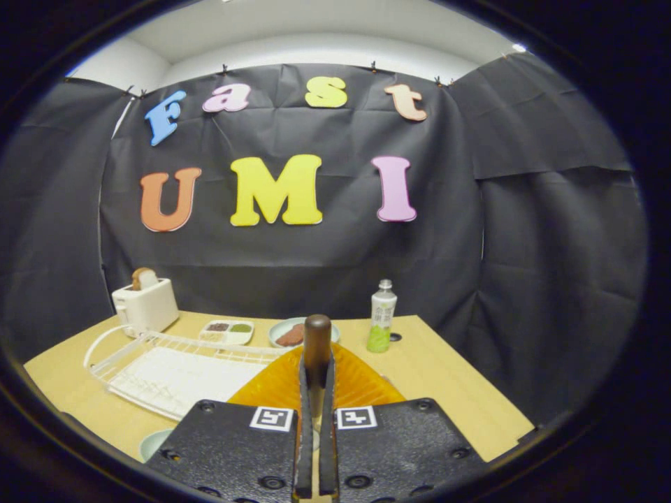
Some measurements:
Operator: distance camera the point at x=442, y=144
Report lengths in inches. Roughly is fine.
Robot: The point at x=442, y=144 sits about 33 in away.
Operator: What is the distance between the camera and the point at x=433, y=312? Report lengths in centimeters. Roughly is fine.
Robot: It's about 87 cm away.
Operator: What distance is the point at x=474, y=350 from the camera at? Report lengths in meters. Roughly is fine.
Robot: About 0.79 m.
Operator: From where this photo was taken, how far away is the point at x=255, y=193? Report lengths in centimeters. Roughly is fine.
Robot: 78 cm or so.
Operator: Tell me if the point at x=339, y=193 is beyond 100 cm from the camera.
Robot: No
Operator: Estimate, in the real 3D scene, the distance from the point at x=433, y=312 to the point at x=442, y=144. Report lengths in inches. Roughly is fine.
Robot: Somewhere around 34 in.
